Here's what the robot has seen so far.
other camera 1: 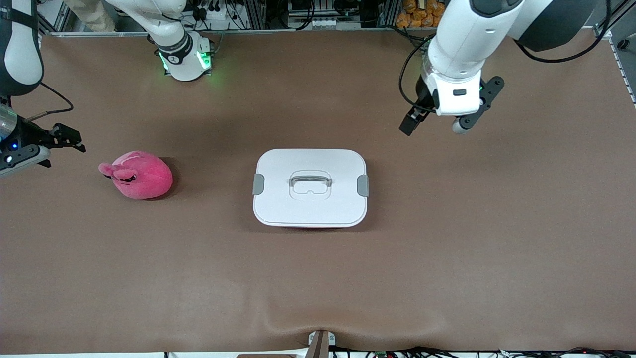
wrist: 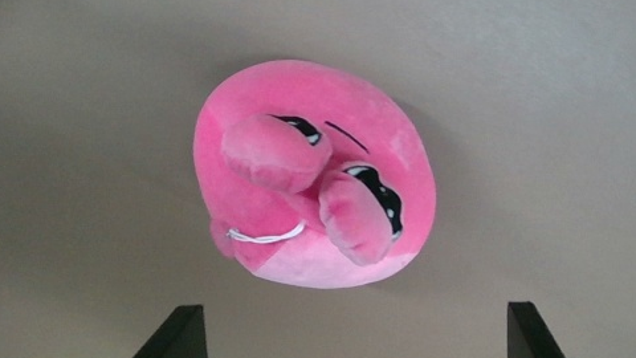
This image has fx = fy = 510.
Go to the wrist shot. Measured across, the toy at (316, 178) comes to 6.1 inches.
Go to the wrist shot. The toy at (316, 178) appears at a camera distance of 10.5 inches.
